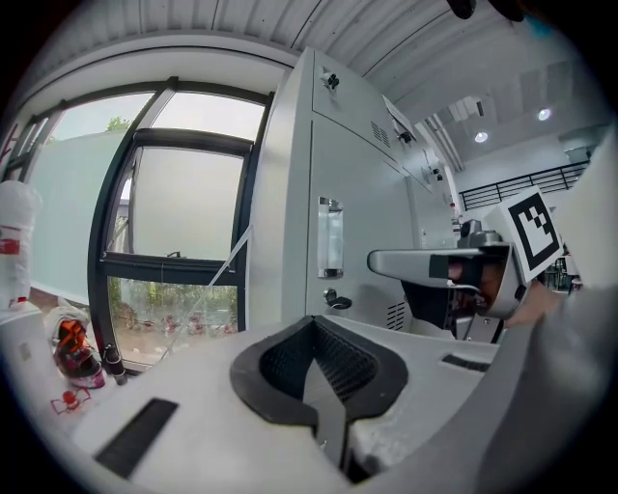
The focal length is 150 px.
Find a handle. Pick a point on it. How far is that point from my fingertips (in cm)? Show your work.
Where the fingertips would meet: pixel (319, 312), depth ≈ 11.0 cm
Handle: pixel (330, 236), depth ≈ 19.1 cm
Forward = object depth - fingertip depth = 19.1 - 11.0 = 8.1 cm
Right of the fingertips ≈ 1.9 cm
Down from the fingertips ≈ -6.5 cm
Straight-line distance = √(forward² + right² + down²) = √(8.1² + 1.9² + (-6.5)²) = 10.6 cm
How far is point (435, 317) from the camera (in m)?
0.13
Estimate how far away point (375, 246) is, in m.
0.23
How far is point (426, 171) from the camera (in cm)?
46.3
